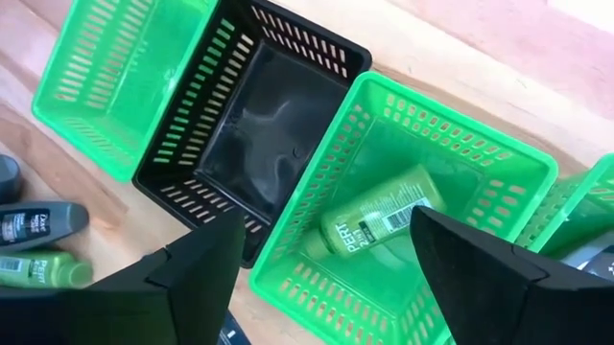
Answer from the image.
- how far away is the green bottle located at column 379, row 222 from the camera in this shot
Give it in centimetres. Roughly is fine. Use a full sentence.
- The z-distance from the camera to the green bottle located at column 379, row 222 is 20 cm.
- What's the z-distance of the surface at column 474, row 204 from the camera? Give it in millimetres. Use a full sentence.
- Along the camera's viewing axis, the surface at column 474, row 204 is 208 mm out.
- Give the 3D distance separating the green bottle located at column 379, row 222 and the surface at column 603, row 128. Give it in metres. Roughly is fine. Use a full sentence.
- The distance separating the green bottle located at column 379, row 222 and the surface at column 603, row 128 is roughly 0.15 m.
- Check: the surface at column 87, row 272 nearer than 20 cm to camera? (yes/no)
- no
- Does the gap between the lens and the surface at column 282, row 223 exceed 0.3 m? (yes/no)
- no
